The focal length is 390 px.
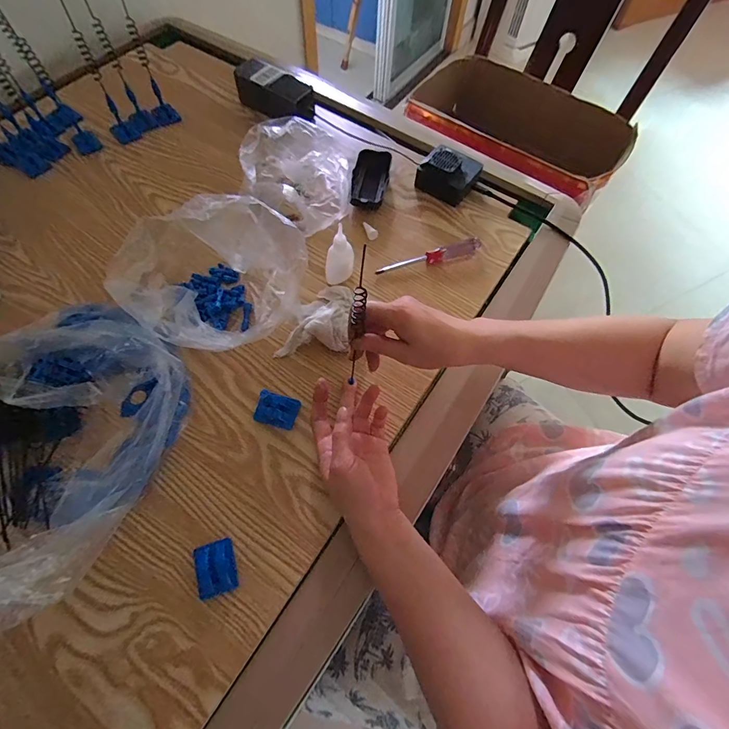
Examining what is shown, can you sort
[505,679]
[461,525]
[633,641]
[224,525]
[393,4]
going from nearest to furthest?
[633,641] → [505,679] → [224,525] → [461,525] → [393,4]

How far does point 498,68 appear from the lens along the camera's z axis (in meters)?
0.840

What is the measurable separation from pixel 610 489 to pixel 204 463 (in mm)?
376

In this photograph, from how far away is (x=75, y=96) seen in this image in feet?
2.123

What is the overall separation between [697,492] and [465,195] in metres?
0.488

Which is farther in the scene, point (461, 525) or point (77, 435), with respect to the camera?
point (461, 525)

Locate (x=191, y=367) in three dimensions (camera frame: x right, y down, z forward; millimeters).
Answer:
(-198, 3, 448)

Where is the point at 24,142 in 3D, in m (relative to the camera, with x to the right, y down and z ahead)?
(-0.520, -0.340, 0.597)

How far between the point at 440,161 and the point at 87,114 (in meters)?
0.584

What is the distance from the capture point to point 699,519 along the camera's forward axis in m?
0.240

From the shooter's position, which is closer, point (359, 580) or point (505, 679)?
point (505, 679)

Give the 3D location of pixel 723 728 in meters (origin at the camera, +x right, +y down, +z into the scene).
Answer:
(0.167, 0.169, 0.181)

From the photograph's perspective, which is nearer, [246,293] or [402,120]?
[246,293]

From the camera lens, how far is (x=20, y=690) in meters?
0.320

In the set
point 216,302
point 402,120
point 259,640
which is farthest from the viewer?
point 402,120

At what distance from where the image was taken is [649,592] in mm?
244

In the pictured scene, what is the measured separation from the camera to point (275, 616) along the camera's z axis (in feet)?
1.144

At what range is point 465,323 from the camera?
37.7cm

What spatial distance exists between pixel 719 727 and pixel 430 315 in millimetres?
295

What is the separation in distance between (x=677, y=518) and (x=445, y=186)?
19.53 inches

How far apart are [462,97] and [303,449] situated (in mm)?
915

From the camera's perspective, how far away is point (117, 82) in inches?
23.43

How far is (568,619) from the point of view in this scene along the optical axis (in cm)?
28.4
